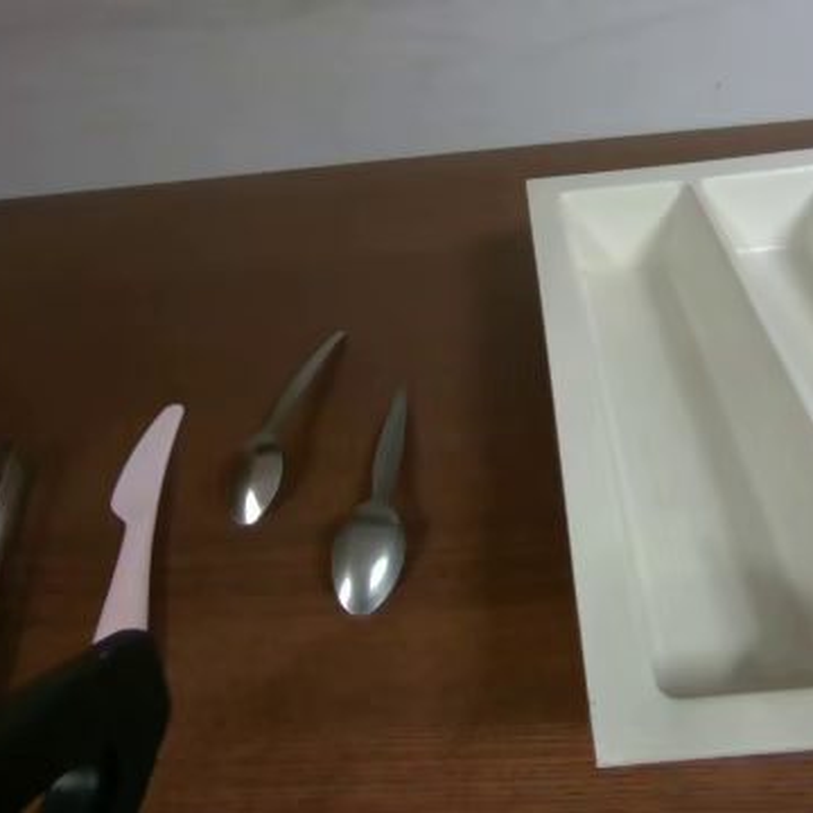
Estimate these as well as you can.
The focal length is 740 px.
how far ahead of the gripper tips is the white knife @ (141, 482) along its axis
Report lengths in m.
0.212 m.
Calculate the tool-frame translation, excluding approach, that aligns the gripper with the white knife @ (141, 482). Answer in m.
Left 0.171 m, down 0.104 m.
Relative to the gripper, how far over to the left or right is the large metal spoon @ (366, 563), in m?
Left 0.056 m.
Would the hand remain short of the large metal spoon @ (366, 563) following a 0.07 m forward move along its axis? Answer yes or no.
Yes.
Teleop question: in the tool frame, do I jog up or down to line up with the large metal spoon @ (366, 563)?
Down.
